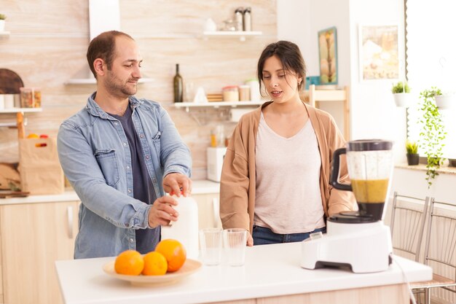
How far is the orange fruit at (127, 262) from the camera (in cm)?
171.5
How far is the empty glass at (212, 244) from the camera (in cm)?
193.5
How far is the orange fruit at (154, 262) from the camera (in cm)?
171.7
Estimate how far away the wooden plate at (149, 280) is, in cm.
171.4
